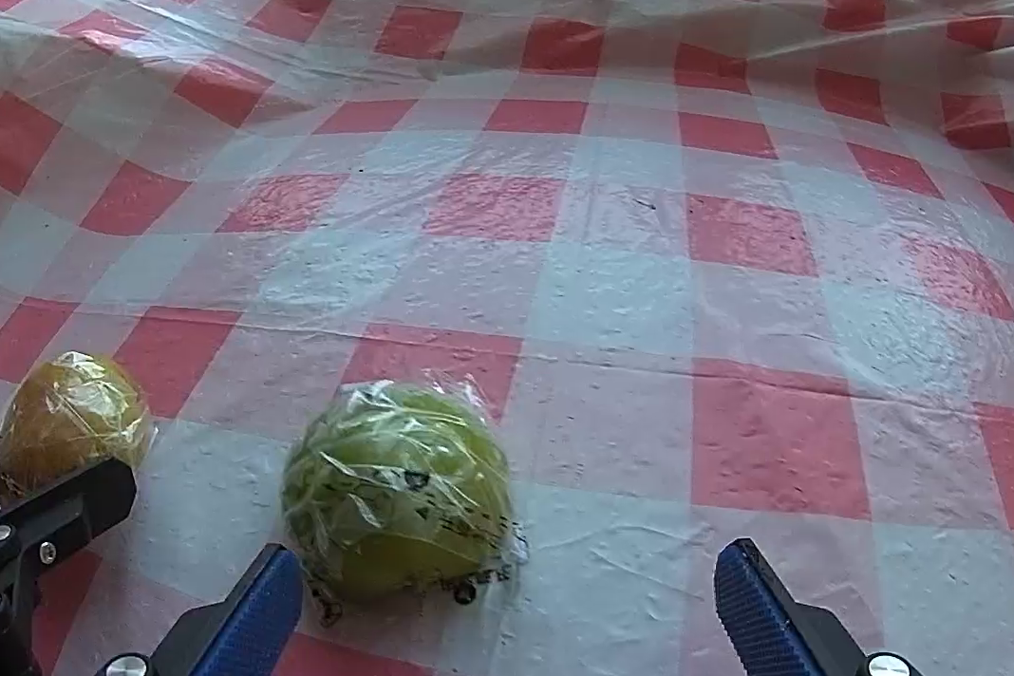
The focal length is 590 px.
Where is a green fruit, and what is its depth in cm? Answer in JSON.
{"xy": [393, 493], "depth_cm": 12.2}
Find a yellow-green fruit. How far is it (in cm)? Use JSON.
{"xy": [77, 411], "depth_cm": 12.9}
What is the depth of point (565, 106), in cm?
33.2
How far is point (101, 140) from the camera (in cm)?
28.1
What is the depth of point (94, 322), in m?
0.223
